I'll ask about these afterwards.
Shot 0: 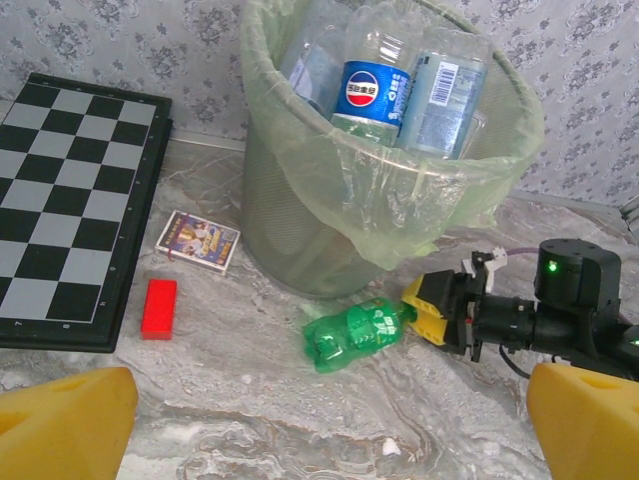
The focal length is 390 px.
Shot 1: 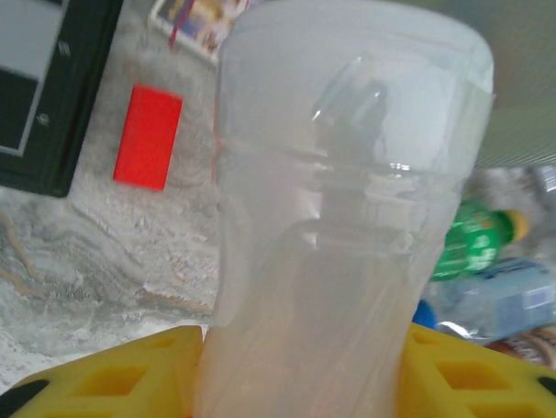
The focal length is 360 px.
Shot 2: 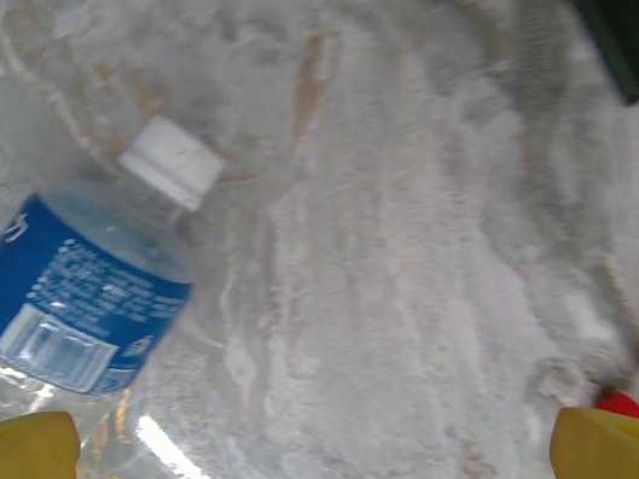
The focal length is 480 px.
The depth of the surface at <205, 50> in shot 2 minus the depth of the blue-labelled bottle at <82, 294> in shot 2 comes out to 0.062 meters.
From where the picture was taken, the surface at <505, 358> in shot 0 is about 0.500 meters away.
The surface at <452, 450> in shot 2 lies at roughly 0.240 meters from the camera.
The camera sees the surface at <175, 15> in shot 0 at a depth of 0.467 meters.
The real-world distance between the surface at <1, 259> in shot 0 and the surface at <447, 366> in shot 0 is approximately 0.521 meters.
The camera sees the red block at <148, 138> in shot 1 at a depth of 0.215 meters.
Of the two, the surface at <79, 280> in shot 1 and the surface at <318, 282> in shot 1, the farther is the surface at <79, 280> in shot 1.
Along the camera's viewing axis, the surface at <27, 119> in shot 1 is 0.185 meters out.
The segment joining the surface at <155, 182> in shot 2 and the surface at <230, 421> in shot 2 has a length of 0.118 meters.
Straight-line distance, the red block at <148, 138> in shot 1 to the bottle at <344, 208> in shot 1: 0.173 meters.
